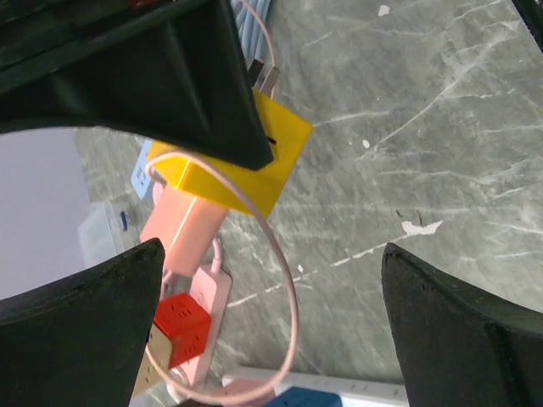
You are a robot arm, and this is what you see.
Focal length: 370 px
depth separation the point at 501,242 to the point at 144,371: 127 mm
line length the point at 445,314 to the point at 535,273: 199 mm
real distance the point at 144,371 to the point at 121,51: 339 mm
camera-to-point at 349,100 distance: 318 mm
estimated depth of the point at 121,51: 129 mm
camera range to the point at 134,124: 139 mm
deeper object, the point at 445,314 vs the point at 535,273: the point at 535,273
